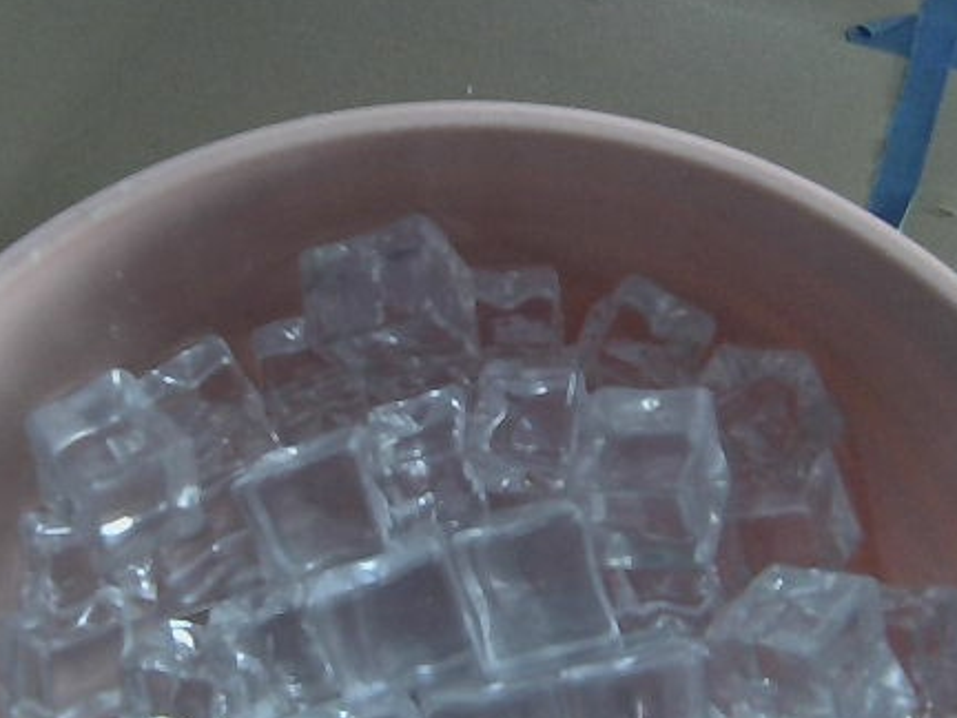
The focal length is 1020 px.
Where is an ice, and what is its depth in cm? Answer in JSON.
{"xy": [814, 690], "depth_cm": 15.5}
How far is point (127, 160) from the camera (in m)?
0.238
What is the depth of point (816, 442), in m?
0.175
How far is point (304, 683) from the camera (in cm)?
16.8
